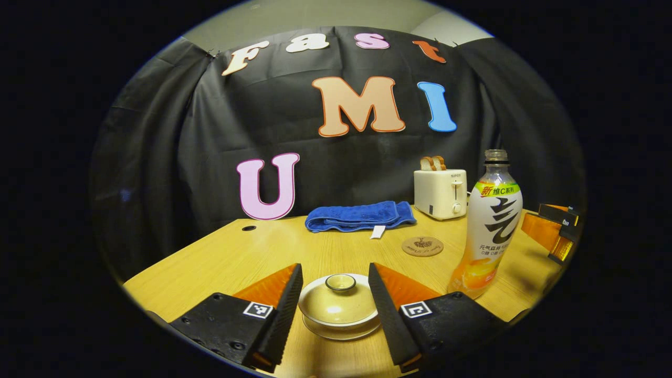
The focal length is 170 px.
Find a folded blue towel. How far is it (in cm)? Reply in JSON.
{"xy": [360, 216], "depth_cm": 51.3}
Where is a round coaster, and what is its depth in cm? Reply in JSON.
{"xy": [423, 247], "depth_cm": 29.5}
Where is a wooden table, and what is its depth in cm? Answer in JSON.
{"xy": [220, 256], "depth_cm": 30.3}
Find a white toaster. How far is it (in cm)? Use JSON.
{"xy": [440, 193], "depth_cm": 42.6}
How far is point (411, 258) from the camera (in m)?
0.265
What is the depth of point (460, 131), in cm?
68.2
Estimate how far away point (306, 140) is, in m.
0.694
